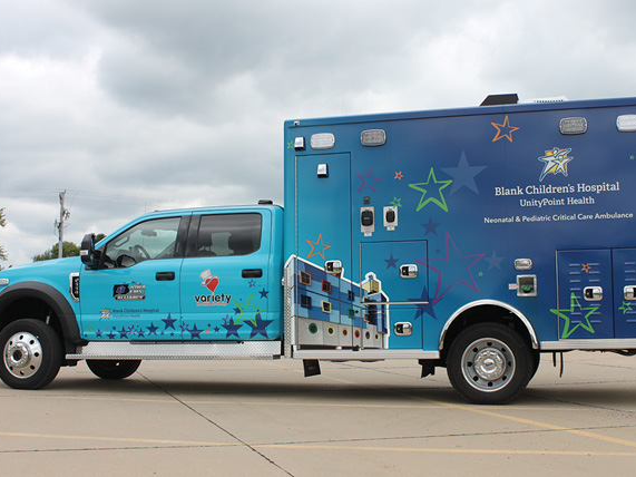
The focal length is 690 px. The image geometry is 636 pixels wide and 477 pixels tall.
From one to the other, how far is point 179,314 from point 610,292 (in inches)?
186

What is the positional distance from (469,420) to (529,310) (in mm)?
1421

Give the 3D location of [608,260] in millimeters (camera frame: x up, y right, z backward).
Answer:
(-226, 3029, -7037)

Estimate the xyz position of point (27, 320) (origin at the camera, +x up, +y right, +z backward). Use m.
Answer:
(-0.99, -3.52, -8.53)

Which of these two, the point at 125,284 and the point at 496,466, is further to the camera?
the point at 125,284

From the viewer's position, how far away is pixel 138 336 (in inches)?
320

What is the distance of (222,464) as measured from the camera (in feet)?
15.9

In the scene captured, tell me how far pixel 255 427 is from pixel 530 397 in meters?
3.60

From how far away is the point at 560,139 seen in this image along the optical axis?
725cm

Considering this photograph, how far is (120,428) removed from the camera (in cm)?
621

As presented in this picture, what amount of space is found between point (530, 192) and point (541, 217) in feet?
0.99

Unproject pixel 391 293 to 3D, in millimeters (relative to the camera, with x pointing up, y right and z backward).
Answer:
(-603, 805, -7501)

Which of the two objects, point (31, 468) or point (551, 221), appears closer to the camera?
point (31, 468)

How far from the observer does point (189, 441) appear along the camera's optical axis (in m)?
5.62

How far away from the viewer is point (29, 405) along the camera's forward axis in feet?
24.4

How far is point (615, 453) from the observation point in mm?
5119

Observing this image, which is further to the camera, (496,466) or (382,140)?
(382,140)

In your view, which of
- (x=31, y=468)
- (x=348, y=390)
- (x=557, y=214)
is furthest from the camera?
(x=348, y=390)

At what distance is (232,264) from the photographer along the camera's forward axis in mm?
7893

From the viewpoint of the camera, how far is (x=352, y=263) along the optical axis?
761cm

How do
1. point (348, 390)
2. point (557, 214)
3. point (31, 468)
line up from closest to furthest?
point (31, 468), point (557, 214), point (348, 390)

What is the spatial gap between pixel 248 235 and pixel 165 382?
303 cm

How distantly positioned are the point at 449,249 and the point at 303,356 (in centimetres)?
197
